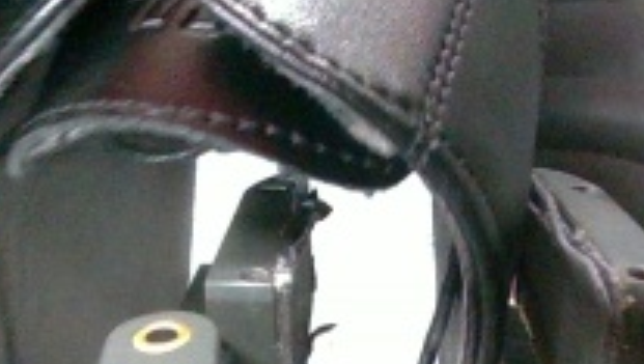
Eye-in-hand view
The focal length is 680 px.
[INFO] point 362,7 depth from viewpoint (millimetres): 71
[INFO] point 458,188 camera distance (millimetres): 74
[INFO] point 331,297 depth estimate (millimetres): 298
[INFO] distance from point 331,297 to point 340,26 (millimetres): 239
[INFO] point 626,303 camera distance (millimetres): 67
